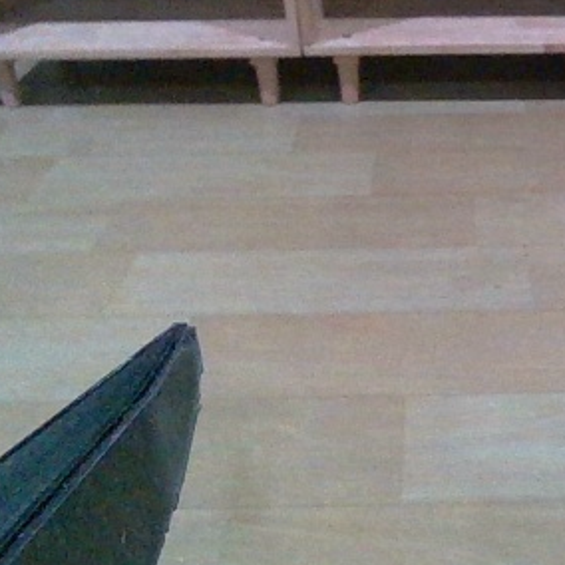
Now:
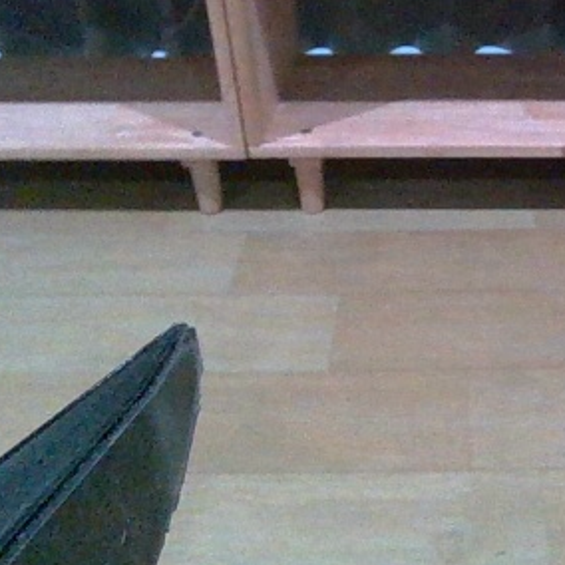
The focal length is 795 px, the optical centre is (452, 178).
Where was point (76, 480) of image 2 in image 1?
on the gripper
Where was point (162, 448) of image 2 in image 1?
on the gripper
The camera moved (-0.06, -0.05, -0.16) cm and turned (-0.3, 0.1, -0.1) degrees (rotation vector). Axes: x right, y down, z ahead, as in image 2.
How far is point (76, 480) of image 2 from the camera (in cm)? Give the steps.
Same point in image 1: it moves with the camera, so can't triangulate
Estimated depth ≈ 7.4 cm
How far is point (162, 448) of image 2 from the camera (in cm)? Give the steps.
Same point in image 1: it moves with the camera, so can't triangulate
Estimated depth ≈ 8.9 cm
